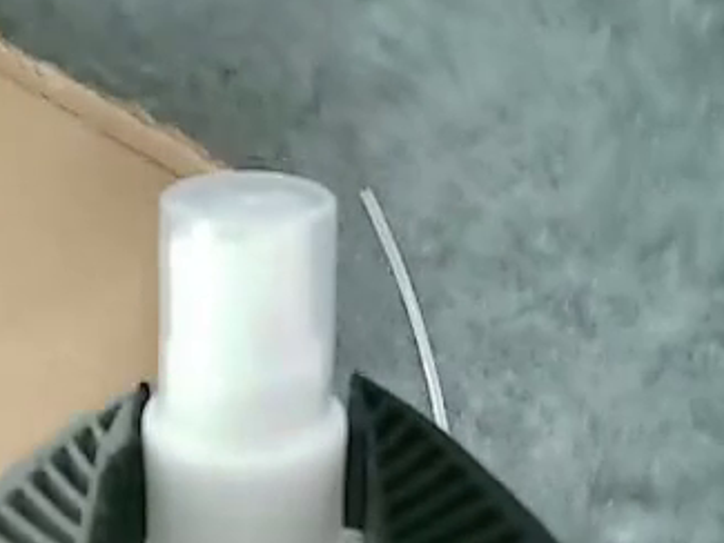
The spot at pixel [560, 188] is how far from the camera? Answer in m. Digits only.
0.290
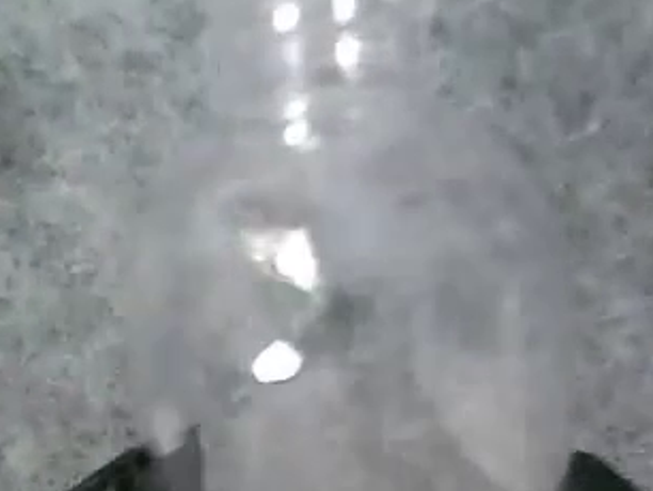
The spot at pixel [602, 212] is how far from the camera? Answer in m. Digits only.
0.132
